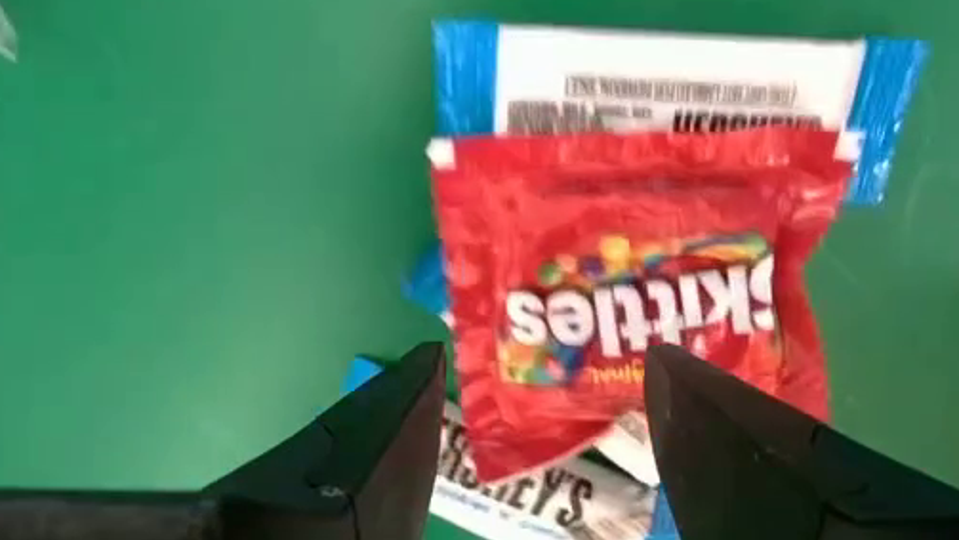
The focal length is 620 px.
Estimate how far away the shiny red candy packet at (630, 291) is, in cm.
14.2
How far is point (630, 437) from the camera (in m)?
0.155
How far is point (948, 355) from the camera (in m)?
0.149
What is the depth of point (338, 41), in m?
0.133
